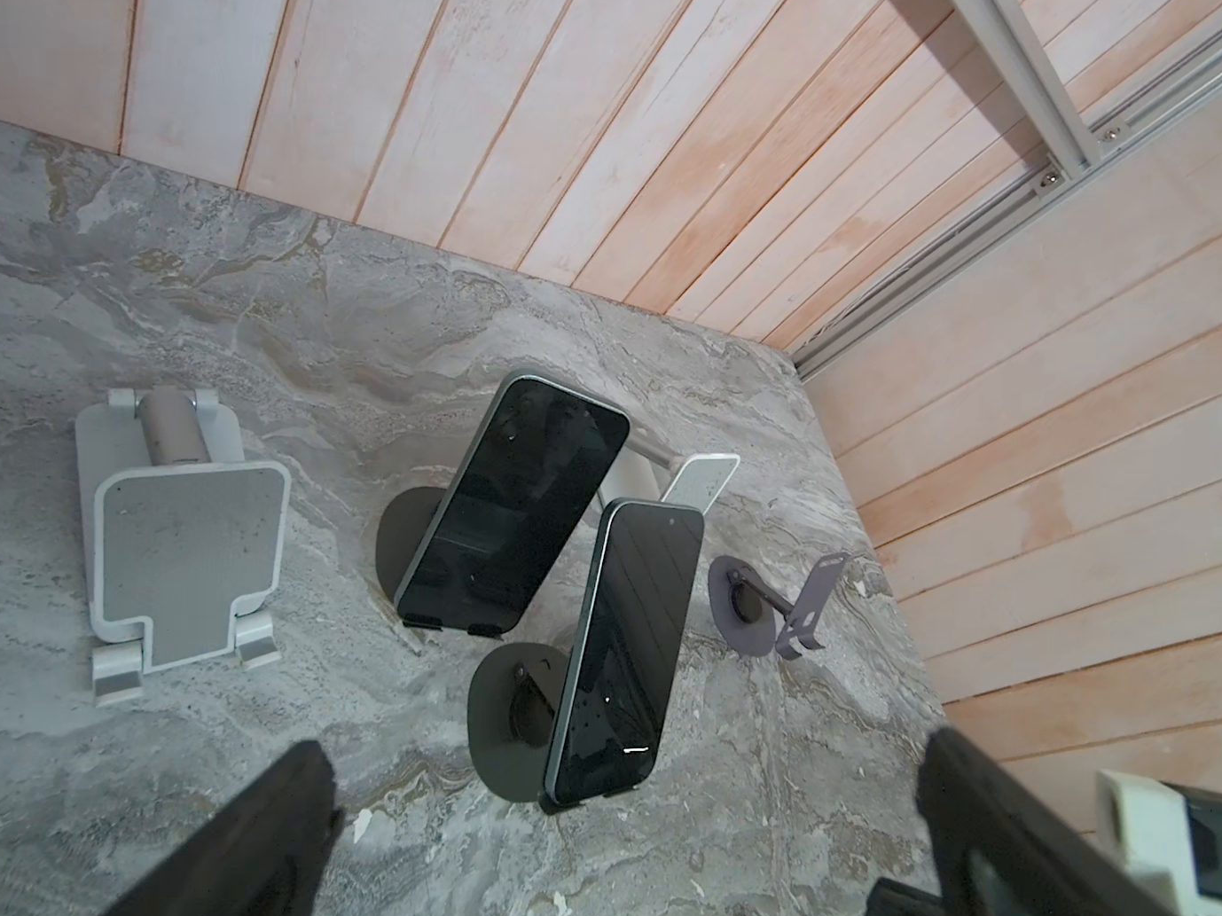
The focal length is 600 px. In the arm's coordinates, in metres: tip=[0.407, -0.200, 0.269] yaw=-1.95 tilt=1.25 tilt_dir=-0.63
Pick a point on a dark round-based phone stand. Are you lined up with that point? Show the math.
Dark round-based phone stand: at (408, 514)
Spot straight below the gripper: (256, 896)
Gap right in the picture: about 0.021 m
Gap up in the picture: about 0.179 m
Picture right, in the arm's axes = (cos(yaw), sin(yaw)) = (cos(-1.95), sin(-1.95)) = (-0.370, -0.929)
Picture up, in the arm's axes = (-sin(yaw), cos(yaw)) = (0.929, -0.370)
Move = gap right * picture right + gap up * picture up = 0.021 * (-0.370, -0.929) + 0.179 * (0.929, -0.370) = (0.159, -0.086) m
Target = tip + move = (0.407, -0.200) + (0.159, -0.086) = (0.566, -0.286) m
Distance to move = sqrt(0.159^2 + (-0.086)^2) = 0.181 m
Lined up (within 0.02 m)? 0.181 >= 0.02, so no
